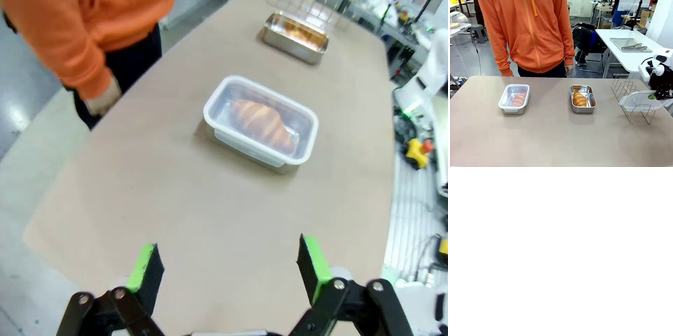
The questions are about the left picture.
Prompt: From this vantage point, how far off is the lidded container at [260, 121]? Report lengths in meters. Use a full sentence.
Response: From where the picture was taken, the lidded container at [260, 121] is about 0.467 meters away.

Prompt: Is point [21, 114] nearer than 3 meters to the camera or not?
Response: yes

